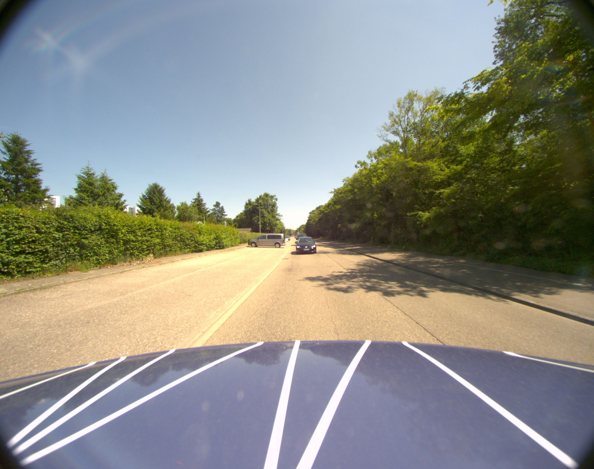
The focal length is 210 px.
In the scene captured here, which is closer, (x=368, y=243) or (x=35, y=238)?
(x=35, y=238)

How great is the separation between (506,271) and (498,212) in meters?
6.09

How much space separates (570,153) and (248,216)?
62.3m

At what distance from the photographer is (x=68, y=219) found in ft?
25.3

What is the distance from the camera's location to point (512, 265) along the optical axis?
897cm

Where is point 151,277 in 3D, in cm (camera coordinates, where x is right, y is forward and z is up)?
(-565, 805, -156)

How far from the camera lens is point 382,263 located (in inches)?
487

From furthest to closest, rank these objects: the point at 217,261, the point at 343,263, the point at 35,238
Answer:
the point at 217,261 > the point at 343,263 > the point at 35,238

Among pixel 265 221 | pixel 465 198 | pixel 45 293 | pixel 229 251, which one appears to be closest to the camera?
pixel 45 293

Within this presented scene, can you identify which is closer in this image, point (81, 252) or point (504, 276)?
point (504, 276)

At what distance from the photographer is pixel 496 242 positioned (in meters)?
12.5

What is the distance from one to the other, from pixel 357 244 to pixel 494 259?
20.3 metres

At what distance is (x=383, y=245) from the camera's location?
24.2m

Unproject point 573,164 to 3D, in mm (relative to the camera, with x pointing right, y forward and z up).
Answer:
(10111, 7646, 2662)

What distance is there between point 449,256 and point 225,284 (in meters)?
13.2

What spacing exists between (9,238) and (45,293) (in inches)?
84.5

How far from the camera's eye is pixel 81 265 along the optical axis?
7987 millimetres

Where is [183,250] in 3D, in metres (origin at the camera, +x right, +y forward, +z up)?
(-8.38, 15.22, -0.98)

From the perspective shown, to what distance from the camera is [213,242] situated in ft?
64.4

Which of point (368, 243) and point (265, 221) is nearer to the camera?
point (368, 243)

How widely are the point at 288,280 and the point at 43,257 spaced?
8195 mm

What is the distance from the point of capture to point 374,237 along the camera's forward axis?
3077cm

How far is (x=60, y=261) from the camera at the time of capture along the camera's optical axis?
7372mm
